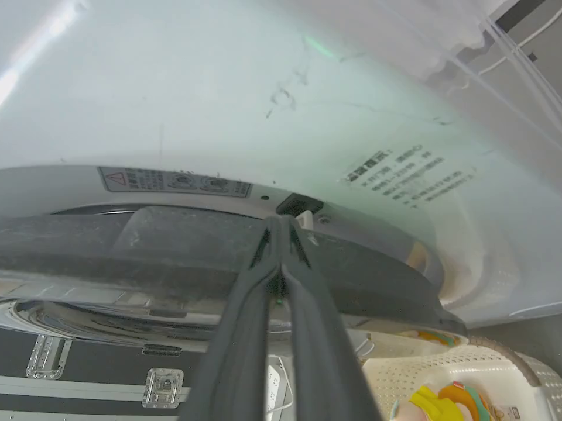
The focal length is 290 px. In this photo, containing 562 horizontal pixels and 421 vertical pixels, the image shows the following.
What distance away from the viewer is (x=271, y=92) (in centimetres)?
7.9

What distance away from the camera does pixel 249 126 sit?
0.295 ft

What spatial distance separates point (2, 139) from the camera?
9.4 centimetres

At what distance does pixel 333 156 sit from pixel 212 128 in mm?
42

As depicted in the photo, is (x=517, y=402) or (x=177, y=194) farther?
(x=517, y=402)

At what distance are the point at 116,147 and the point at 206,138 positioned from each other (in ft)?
0.110

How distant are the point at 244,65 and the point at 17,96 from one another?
0.070m

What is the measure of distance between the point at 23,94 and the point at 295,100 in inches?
3.16

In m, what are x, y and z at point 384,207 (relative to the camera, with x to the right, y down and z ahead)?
(0.046, -0.001, 0.129)

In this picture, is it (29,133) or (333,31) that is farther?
(29,133)

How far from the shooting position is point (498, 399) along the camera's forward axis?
0.434 metres

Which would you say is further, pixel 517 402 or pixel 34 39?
pixel 517 402

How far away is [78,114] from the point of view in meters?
0.086

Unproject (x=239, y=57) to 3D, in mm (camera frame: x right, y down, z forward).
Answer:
(-10, -38, 70)

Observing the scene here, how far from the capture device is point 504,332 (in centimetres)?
45.3

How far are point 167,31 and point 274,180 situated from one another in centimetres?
6.2

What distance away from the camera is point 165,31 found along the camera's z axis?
0.065 m

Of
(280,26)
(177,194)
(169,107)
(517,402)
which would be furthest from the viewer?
(517,402)

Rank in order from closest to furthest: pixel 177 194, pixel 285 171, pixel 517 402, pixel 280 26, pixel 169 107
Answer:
1. pixel 280 26
2. pixel 169 107
3. pixel 285 171
4. pixel 177 194
5. pixel 517 402

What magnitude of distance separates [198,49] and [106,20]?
0.068 feet

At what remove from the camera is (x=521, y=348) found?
43.1 cm

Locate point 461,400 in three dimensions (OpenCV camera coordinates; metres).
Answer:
(0.269, 0.285, 0.427)

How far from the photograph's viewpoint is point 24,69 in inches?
2.89
